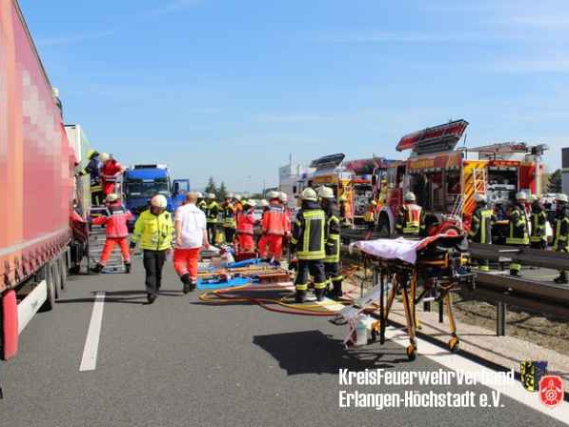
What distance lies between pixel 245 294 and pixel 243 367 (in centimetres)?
422

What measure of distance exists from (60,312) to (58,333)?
1.47 metres

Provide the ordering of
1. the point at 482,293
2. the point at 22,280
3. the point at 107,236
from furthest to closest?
the point at 107,236
the point at 482,293
the point at 22,280

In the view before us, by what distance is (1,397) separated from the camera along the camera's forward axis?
4.22 metres

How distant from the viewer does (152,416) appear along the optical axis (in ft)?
14.4

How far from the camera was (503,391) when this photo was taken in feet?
15.7

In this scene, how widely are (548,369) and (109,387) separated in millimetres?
3860

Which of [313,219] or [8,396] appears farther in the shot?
[313,219]

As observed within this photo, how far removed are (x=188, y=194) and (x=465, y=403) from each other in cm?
692

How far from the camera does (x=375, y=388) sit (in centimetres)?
495

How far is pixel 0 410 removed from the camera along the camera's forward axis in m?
4.59

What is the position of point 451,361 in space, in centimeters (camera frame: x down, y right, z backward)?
(141, 159, -560)

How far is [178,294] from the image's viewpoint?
33.2ft

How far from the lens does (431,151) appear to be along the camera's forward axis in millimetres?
18075

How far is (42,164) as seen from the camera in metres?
7.25

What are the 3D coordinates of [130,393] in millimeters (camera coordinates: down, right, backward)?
(1499, -1288, -4900)

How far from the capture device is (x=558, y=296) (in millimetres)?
5419

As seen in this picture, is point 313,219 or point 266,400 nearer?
point 266,400

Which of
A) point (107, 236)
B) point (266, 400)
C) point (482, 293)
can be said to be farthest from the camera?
point (107, 236)

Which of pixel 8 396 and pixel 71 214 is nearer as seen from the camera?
pixel 8 396

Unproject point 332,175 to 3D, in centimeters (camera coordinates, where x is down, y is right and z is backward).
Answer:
(-171, 217, -2669)

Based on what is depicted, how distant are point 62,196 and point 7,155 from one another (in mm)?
5776

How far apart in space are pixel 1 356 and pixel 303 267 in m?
4.92
